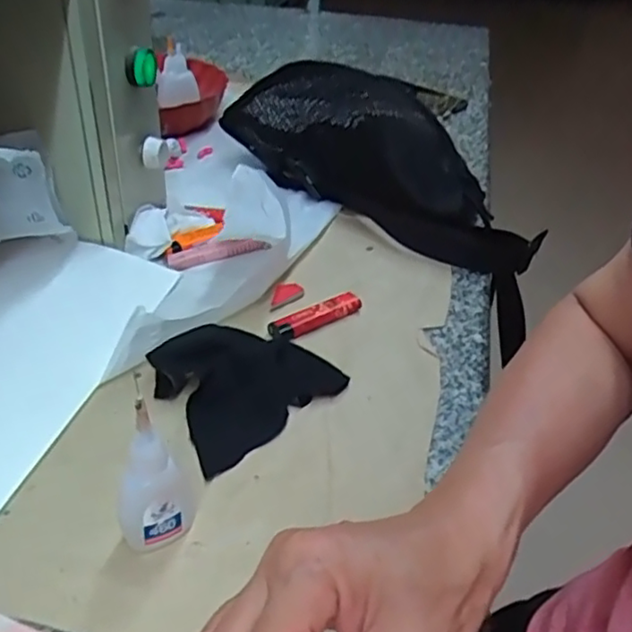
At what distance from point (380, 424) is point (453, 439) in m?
0.046

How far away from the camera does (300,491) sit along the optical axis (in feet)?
1.186

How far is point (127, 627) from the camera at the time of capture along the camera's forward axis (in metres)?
0.293

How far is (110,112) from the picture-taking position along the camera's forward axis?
508 millimetres

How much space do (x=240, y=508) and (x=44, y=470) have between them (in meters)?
0.114

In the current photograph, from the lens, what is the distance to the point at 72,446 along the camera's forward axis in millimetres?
373

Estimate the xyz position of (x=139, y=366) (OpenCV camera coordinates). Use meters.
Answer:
(-0.117, 0.034, 0.426)

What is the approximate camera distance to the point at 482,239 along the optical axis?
1.898 ft

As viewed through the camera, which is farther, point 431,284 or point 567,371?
point 431,284

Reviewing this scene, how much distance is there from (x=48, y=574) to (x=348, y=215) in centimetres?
41.3

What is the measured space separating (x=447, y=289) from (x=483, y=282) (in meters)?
0.033

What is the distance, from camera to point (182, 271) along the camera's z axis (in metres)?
0.525

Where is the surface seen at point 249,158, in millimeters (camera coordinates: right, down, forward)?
(-77, -183, 747)

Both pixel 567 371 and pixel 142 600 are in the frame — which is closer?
pixel 142 600

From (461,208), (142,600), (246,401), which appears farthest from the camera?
(461,208)

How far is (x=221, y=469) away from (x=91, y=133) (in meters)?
0.272

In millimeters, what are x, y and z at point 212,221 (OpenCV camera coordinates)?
(-94, -86, 583)

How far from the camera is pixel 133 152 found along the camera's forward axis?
0.576 metres

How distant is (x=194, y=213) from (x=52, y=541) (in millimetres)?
340

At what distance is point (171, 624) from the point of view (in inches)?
11.59

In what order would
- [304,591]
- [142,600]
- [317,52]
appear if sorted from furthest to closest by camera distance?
1. [317,52]
2. [142,600]
3. [304,591]

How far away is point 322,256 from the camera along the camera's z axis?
565mm

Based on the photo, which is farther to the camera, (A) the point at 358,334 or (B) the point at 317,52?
(B) the point at 317,52
